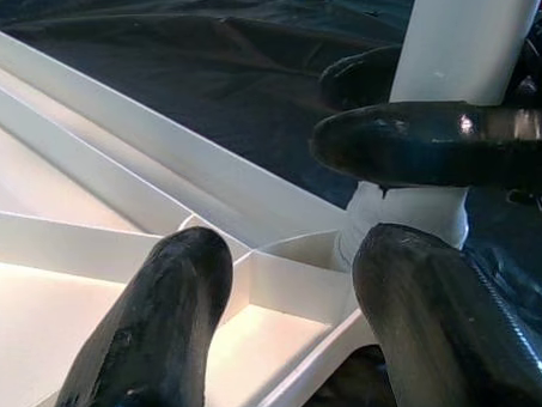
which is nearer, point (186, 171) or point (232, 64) point (186, 171)
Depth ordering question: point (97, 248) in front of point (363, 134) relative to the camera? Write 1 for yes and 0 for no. 0
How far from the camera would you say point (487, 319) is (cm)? about 6.3 cm
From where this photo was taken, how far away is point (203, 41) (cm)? about 44.6 cm
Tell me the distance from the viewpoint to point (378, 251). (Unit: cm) about 9.0 cm
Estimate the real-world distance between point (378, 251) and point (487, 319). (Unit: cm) about 2.9 cm
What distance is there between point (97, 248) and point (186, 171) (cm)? about 8.3 cm
